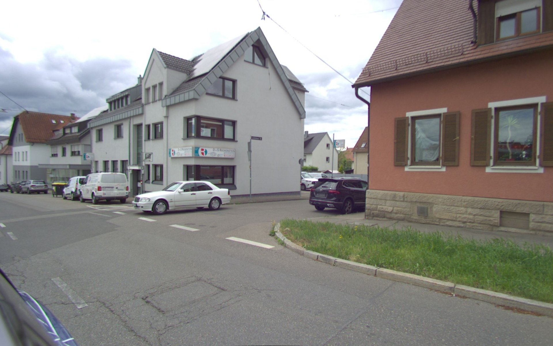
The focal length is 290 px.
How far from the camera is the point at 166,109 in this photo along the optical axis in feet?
65.1

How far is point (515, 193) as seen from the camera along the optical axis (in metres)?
7.25

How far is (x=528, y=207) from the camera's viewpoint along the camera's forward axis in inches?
277

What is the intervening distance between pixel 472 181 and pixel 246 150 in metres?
14.5

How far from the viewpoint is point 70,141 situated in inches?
1517

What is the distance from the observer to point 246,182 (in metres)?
20.4

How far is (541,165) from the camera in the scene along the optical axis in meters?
6.87

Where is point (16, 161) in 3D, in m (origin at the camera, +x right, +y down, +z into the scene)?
(-46.13, -1.95, 51.87)

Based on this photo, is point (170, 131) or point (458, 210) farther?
point (170, 131)

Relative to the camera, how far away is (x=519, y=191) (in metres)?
7.19

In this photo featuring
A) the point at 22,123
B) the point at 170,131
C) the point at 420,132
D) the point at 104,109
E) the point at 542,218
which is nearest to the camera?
the point at 542,218

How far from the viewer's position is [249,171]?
67.4ft

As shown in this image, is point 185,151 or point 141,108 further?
point 141,108

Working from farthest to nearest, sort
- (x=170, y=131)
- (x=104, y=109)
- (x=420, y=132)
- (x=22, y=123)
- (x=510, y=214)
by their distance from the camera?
(x=22, y=123), (x=104, y=109), (x=170, y=131), (x=420, y=132), (x=510, y=214)

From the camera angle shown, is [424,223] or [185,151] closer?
[424,223]

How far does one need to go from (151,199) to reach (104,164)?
21504mm

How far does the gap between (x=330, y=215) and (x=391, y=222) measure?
108 inches

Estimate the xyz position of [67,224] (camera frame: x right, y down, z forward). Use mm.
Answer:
(-6414, 1608, 9011)

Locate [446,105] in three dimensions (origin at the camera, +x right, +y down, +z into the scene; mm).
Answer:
(5044, -1861, 8318)

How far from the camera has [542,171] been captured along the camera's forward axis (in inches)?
271

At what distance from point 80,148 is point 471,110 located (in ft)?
136

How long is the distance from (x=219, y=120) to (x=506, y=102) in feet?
57.0

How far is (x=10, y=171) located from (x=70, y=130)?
31.8 metres
